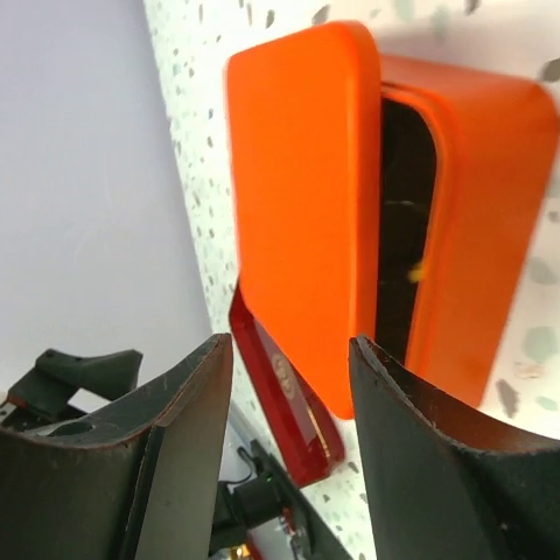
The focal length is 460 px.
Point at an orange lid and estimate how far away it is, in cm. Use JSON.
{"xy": [302, 90], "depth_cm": 20.2}
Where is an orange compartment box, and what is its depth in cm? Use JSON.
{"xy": [338, 207], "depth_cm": 19.3}
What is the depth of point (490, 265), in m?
0.19
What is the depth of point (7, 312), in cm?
72.8
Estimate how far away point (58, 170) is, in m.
0.71
